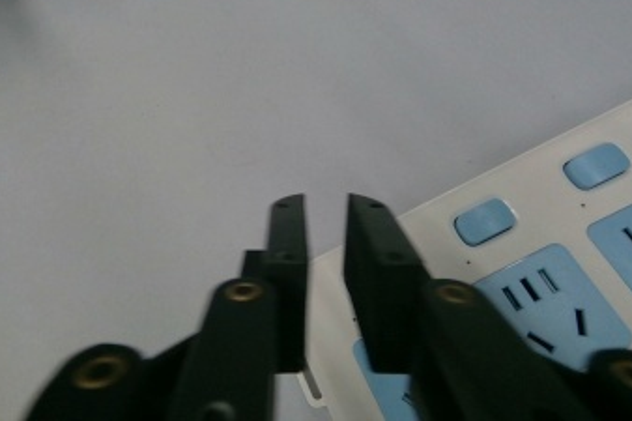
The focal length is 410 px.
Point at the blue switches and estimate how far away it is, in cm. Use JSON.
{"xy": [485, 221], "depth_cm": 13.6}
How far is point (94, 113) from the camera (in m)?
0.228
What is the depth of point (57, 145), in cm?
22.6
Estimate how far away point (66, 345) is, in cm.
18.4
